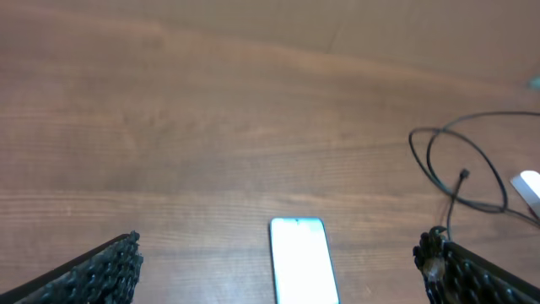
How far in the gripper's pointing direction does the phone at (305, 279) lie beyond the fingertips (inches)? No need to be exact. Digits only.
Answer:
6
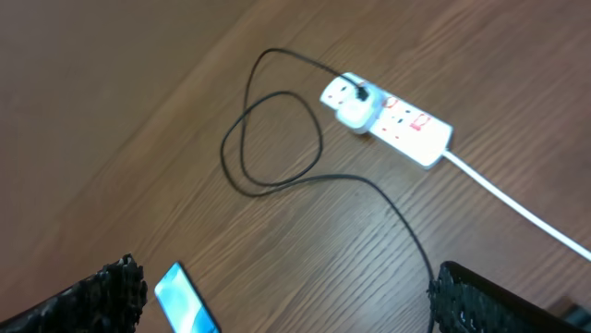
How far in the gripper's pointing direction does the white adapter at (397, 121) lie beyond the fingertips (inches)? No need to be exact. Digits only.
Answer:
14
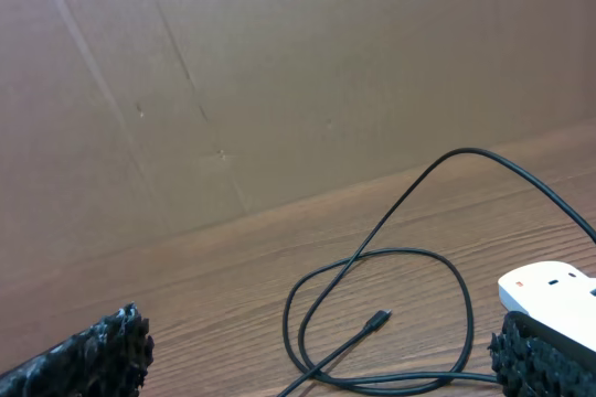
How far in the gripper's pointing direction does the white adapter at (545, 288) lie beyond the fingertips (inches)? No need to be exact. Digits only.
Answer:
6
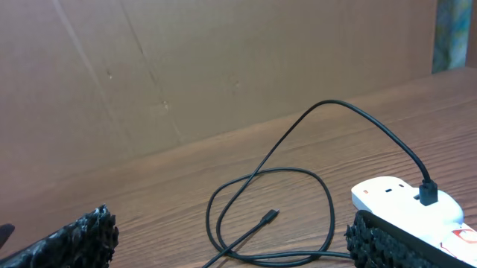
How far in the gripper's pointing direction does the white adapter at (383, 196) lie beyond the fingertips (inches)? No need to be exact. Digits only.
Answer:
6
